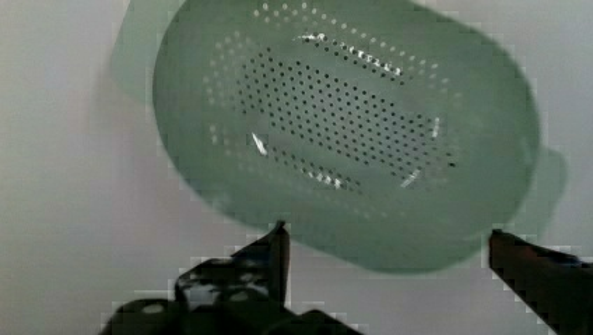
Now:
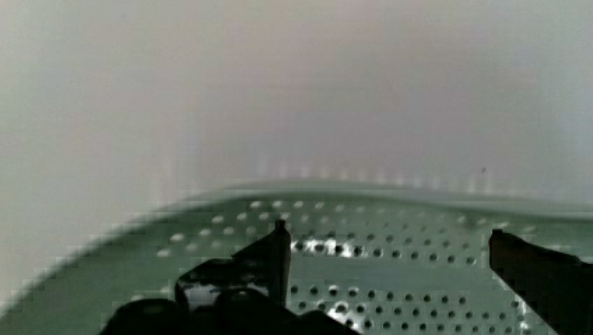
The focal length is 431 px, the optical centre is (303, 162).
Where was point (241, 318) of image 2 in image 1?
on the gripper
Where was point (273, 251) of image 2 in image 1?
on the gripper
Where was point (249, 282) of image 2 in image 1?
on the gripper
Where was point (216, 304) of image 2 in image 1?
on the gripper
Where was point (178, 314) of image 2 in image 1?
on the gripper
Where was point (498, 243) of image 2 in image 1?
on the gripper
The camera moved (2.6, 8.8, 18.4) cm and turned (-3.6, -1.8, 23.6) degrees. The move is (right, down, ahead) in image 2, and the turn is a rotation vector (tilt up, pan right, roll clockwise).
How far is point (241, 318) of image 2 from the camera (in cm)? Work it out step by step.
In image 1: it moves with the camera, so can't triangulate
Depth by eye ≈ 9.5 cm
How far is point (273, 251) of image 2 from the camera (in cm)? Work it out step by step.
In image 1: it moves with the camera, so can't triangulate
Depth by eye ≈ 13.1 cm
